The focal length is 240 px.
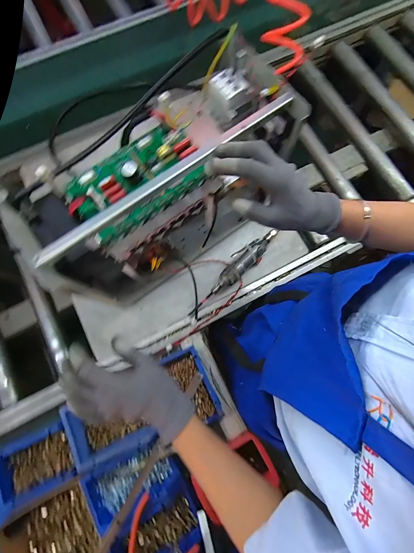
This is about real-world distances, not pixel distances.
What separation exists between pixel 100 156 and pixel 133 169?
0.28 metres

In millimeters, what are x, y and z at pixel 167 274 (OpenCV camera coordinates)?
(-97, -5, 597)

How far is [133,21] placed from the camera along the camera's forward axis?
0.77 m

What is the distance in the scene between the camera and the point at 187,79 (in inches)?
29.38

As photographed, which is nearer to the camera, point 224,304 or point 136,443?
point 136,443

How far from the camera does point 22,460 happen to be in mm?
486

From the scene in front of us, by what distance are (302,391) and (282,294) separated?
25.5cm

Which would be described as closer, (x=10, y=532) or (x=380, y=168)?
(x=10, y=532)

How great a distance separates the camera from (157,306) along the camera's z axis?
2.037 ft

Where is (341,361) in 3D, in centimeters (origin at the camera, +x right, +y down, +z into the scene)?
(12.8, 8.0, 23.0)

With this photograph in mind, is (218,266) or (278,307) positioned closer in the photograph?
(278,307)

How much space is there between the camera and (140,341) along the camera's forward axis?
0.59 metres

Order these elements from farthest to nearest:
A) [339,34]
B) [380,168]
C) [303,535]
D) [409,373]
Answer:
[339,34] → [380,168] → [303,535] → [409,373]

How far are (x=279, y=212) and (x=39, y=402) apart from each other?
667 millimetres

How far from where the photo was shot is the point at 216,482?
296mm

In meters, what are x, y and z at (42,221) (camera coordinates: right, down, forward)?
(-0.263, -0.088, 0.388)

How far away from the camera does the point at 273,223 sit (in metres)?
0.31

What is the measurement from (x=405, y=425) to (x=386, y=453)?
0.072ft

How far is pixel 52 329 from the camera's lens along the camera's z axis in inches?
24.32

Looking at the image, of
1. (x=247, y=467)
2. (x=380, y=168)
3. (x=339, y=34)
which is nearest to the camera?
(x=247, y=467)

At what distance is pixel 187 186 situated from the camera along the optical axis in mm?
397

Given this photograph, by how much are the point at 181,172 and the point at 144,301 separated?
368 mm

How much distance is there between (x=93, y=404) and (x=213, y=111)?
1.714 feet
